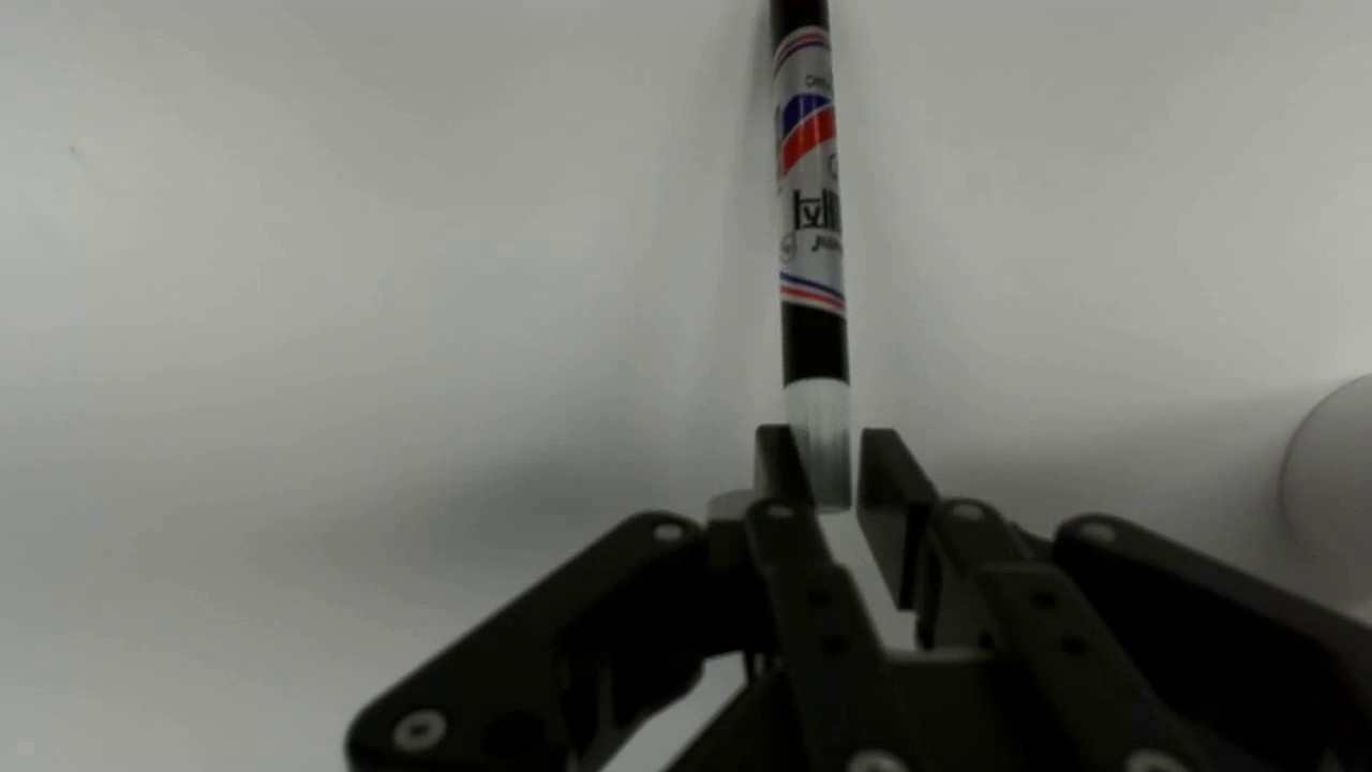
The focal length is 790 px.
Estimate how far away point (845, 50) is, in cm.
22.1
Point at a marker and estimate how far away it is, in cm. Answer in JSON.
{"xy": [802, 73], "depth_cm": 19.3}
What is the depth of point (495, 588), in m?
0.238
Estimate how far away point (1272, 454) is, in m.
0.240
